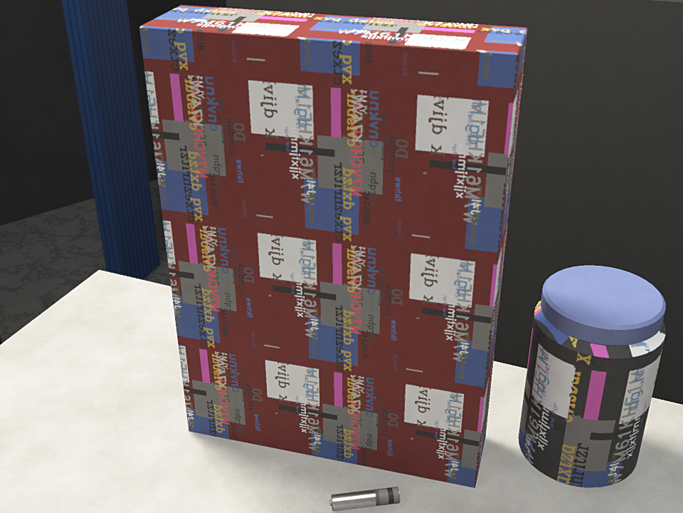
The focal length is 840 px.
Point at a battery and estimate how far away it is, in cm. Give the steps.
Location: (365, 499)
Opposite edges: (329, 503), (399, 494)
Size in the image = sqrt((399 - 329)^2 + (503 - 494)^2) = 71 px
Physical size: about 4.5 cm
Distance = focal length * physical size / size in the image = 840 * 4.5 / 71 = 53.2 cm
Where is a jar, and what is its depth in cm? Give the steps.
Location: (591, 375)
Opposite edges: (564, 483), (612, 268)
Size in the image = sqrt((612 - 564)^2 + (483 - 268)^2) = 220 px
Physical size: about 14.4 cm
Distance = focal length * physical size / size in the image = 840 * 14.4 / 220 = 55.0 cm
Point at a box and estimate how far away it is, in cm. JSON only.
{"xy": [336, 227], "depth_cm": 49.2}
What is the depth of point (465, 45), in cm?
42.7
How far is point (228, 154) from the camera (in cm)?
48.9
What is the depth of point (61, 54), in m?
2.464
